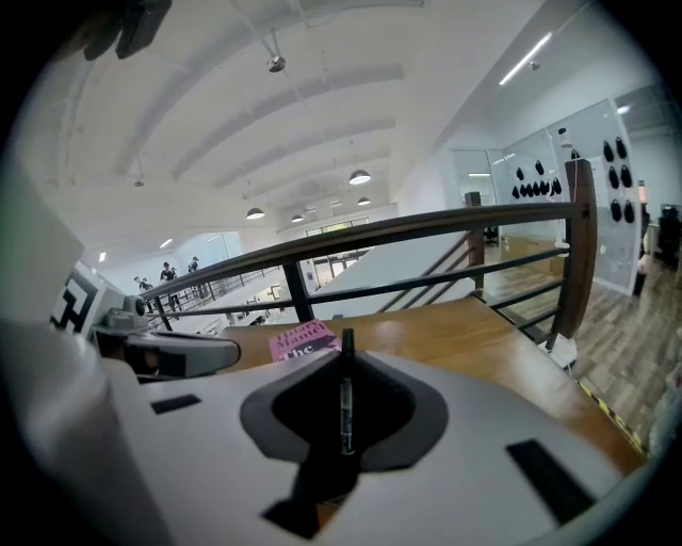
pixel (x=491, y=312) vs pixel (x=457, y=286) farther ... pixel (x=457, y=286)
pixel (x=298, y=331) depth (from camera) ... 0.44 metres
pixel (x=363, y=138) / pixel (x=317, y=125) distance ... 1.28 metres
closer to viewer pixel (x=317, y=125) vs pixel (x=264, y=197) ... pixel (x=317, y=125)
